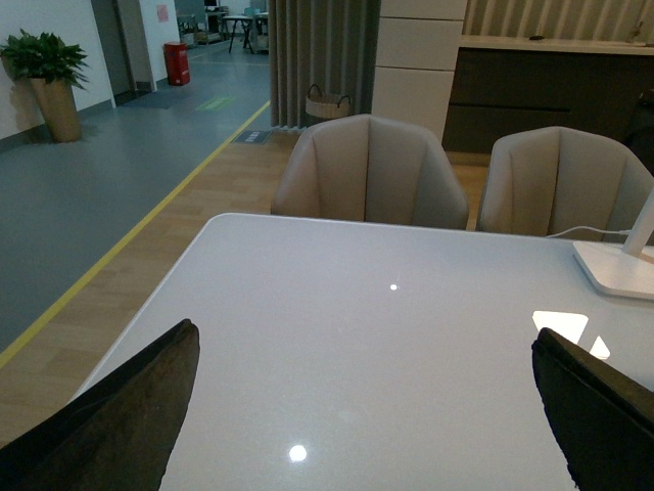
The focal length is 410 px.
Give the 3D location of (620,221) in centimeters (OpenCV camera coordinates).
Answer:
(63.9, -6.5, 87.7)

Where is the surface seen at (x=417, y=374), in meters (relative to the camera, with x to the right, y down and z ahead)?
(0.117, 0.158, 0.523)

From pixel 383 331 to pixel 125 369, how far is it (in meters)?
0.535

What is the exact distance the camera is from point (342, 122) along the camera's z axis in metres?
0.922

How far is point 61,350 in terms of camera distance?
143.5 cm

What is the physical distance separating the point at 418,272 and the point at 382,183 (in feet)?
0.924

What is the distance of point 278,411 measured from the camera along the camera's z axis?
1.532 ft

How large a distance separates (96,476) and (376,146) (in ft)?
3.003

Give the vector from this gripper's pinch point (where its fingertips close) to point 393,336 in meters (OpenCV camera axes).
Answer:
(0.088, 0.100, 0.483)

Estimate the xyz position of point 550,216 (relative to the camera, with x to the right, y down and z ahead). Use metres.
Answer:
(0.508, -0.080, 0.920)

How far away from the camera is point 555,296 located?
0.681 meters

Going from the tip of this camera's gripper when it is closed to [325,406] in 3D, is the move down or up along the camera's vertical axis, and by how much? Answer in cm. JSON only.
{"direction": "down", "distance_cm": 16.0}

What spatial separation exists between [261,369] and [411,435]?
0.199m

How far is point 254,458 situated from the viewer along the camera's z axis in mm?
420

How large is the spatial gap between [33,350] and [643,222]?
5.911ft

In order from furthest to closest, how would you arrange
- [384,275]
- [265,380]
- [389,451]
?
[384,275] → [265,380] → [389,451]

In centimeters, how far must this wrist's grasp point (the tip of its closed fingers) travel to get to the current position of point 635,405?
5.5

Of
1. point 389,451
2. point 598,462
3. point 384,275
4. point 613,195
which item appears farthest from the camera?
point 613,195

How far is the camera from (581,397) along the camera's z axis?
8.1 centimetres

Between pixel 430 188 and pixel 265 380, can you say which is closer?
pixel 265 380

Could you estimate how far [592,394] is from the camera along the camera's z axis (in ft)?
0.256

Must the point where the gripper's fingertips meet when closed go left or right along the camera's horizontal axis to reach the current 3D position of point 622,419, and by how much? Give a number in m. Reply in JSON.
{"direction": "right", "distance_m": 0.044}

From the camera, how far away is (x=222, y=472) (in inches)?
16.02

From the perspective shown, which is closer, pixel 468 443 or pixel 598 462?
pixel 598 462

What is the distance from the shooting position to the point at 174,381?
0.085 meters

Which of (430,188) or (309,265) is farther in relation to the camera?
(430,188)

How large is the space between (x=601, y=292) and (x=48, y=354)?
164.3 centimetres
